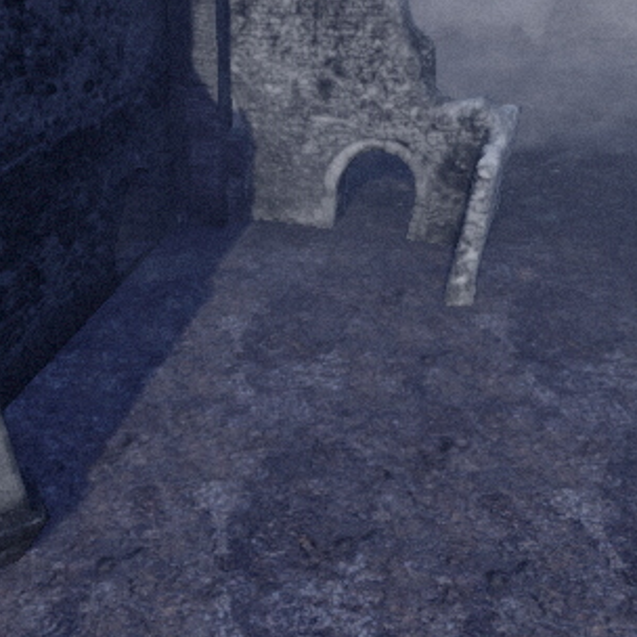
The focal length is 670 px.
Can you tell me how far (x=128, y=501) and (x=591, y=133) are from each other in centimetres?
1391

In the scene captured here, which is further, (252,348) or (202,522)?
(252,348)

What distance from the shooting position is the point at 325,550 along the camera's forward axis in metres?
5.81

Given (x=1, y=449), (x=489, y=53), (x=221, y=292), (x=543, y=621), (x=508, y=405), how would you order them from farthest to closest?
(x=489, y=53)
(x=221, y=292)
(x=508, y=405)
(x=543, y=621)
(x=1, y=449)

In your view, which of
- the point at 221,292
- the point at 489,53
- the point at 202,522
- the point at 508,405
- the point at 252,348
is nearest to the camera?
the point at 202,522

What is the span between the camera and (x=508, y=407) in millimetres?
7813

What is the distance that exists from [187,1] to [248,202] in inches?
125

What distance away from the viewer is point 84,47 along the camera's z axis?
8.28 metres

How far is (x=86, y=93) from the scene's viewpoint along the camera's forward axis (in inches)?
332

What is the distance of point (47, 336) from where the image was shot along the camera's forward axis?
26.4 ft

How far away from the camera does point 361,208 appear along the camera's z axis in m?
12.8

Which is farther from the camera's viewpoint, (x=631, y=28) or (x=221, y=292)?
(x=631, y=28)

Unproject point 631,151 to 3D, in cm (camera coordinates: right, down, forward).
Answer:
(591, -303, 1546)

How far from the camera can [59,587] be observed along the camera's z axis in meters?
5.17

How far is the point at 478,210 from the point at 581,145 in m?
7.37

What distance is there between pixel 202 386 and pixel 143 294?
101 inches

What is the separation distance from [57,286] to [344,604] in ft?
17.4

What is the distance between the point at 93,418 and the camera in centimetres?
723

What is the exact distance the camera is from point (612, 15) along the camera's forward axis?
24.1 m

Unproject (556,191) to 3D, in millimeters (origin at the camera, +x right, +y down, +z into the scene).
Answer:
(4019, -2057, 13550)

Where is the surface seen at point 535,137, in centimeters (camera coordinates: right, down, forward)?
(436, -362, 1637)

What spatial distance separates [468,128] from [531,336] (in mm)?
3346

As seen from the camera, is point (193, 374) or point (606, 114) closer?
point (193, 374)
